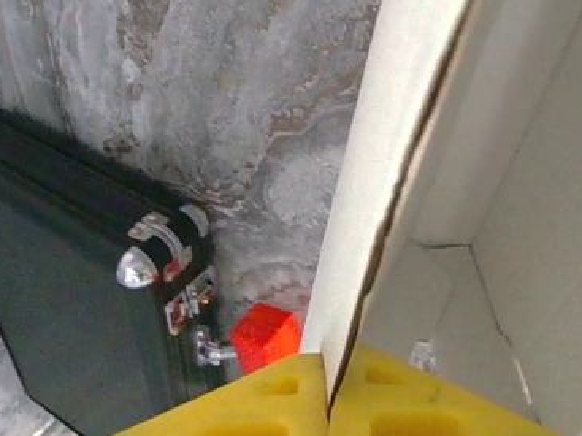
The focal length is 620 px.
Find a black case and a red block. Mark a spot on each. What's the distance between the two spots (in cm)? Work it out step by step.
Black case: pixel (45, 214), depth: about 35.9 cm
Red block: pixel (267, 333), depth: about 36.8 cm
Gap across the image: about 14.7 cm
Depth gap = 36.8 - 35.9 = 0.9 cm
Total distance = sqrt(gap across the image^2 + depth gap^2) = sqrt(14.7^2 + 0.9^2) = 14.7 cm
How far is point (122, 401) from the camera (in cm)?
43.0
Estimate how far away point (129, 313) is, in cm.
34.8
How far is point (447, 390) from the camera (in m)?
0.077
